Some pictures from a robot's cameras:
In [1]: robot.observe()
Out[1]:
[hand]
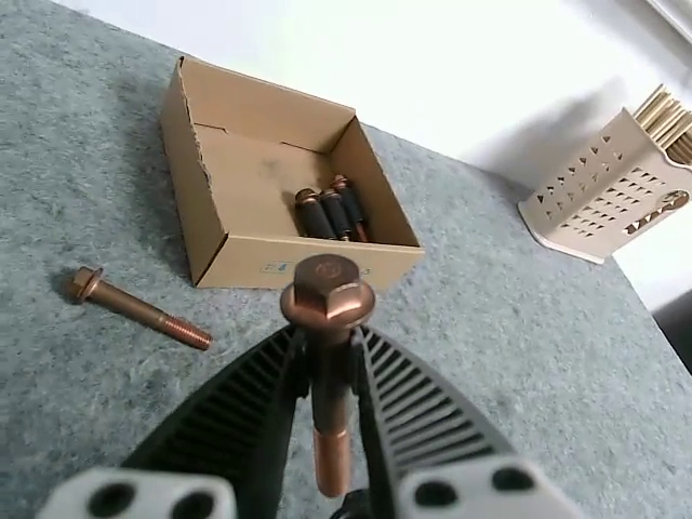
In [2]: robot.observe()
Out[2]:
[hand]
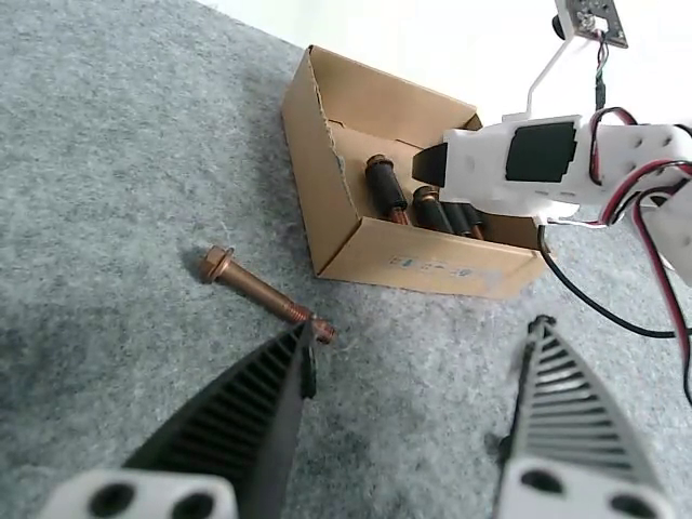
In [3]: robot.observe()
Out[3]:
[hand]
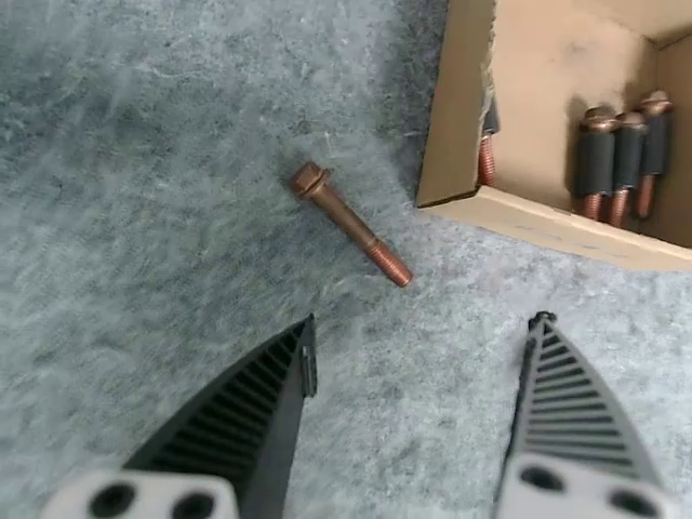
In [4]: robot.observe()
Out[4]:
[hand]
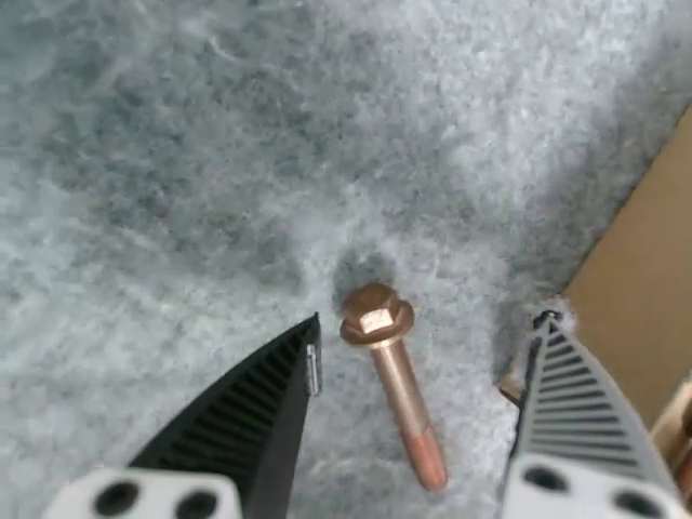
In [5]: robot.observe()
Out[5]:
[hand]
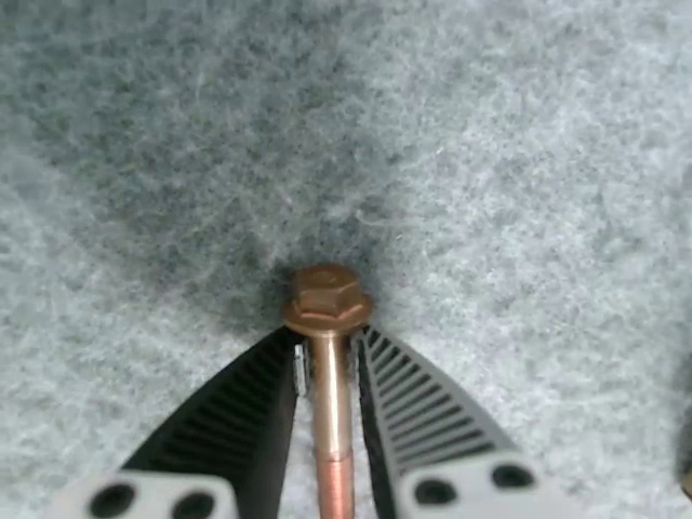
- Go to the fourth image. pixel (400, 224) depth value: 5.5 inches
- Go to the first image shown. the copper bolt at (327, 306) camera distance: 4.0 inches
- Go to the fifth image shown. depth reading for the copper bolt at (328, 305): 4.2 inches
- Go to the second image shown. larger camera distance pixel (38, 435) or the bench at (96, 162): the bench at (96, 162)
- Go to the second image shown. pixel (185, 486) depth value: 2.8 inches
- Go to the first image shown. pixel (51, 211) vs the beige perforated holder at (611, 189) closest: pixel (51, 211)
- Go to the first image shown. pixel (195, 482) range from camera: 2.8 inches
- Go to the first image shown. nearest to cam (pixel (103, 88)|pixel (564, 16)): pixel (103, 88)
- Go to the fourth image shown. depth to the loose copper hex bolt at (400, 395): 5.5 inches
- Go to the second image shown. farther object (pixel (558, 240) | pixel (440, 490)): pixel (558, 240)
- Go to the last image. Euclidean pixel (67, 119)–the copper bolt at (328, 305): 2.6 inches
